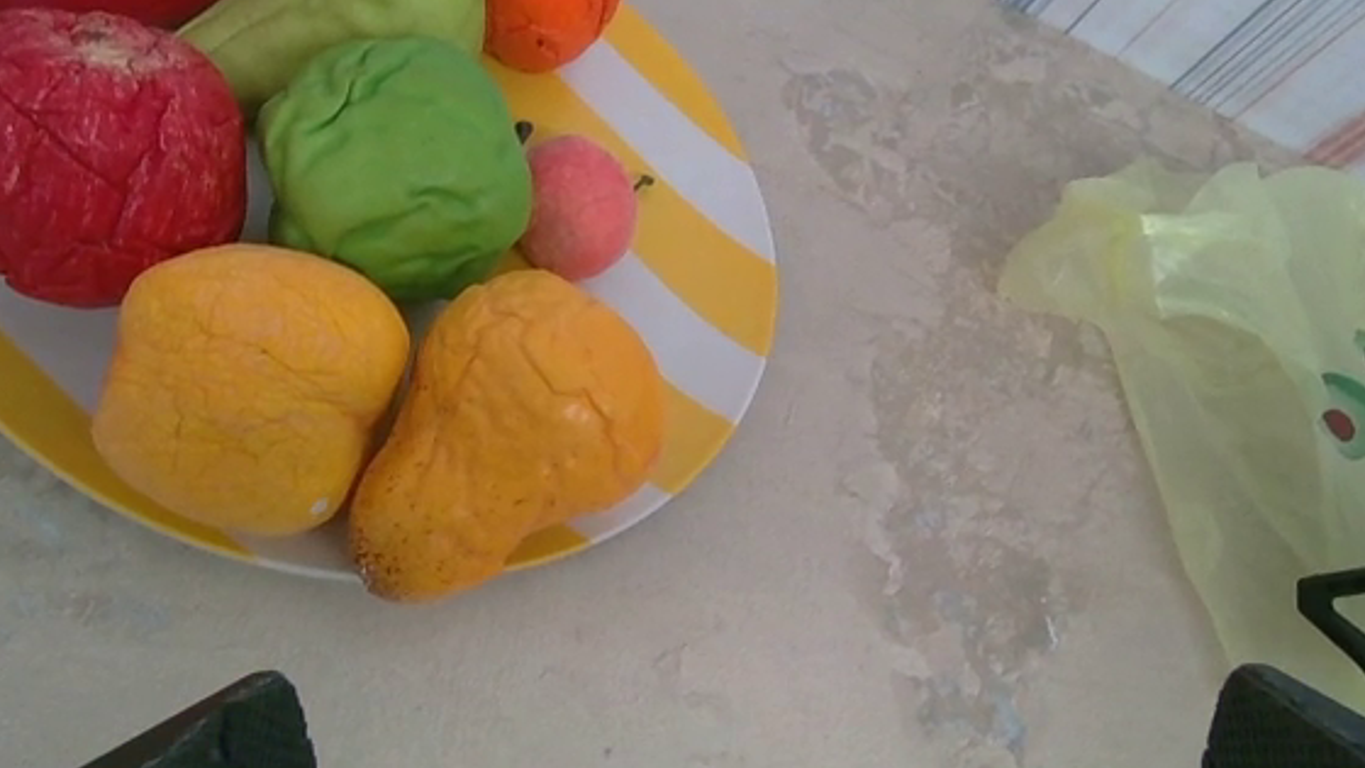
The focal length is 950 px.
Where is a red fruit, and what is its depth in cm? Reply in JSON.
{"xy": [108, 125], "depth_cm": 19.4}
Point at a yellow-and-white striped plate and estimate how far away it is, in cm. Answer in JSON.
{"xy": [693, 284], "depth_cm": 33.2}
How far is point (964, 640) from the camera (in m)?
0.327
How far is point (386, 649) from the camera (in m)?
0.240
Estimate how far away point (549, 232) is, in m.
0.283
